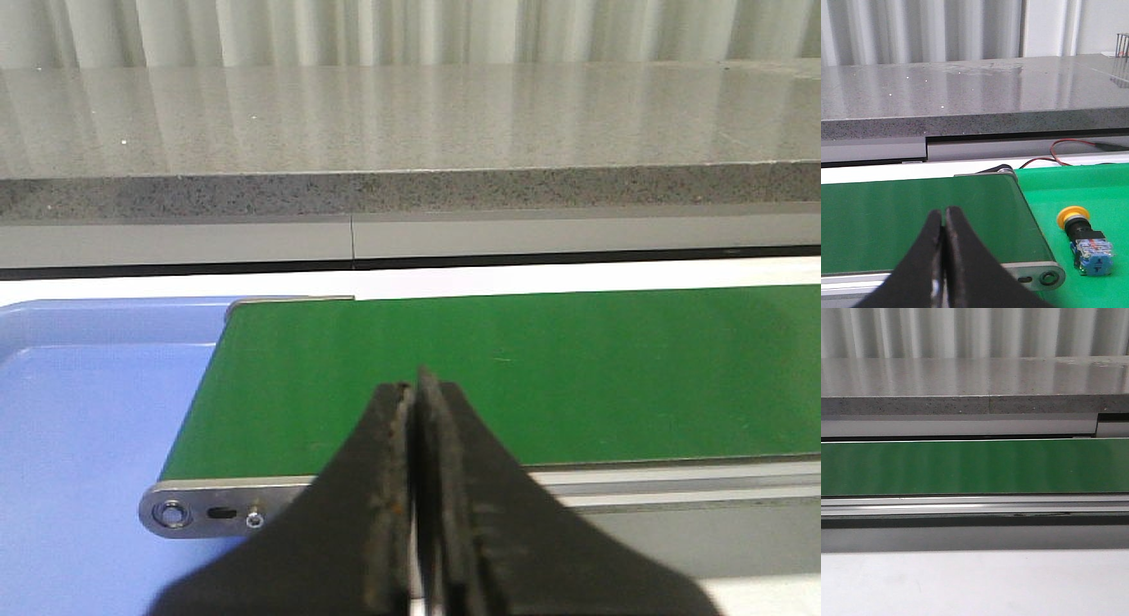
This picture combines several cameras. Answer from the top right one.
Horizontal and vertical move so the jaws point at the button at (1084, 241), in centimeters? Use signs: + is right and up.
(14.4, -13.6)
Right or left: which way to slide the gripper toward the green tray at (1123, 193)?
right
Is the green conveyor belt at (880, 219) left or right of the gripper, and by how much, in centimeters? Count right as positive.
-6.6
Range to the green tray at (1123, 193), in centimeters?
45.9
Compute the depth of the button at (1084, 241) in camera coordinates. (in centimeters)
32.9
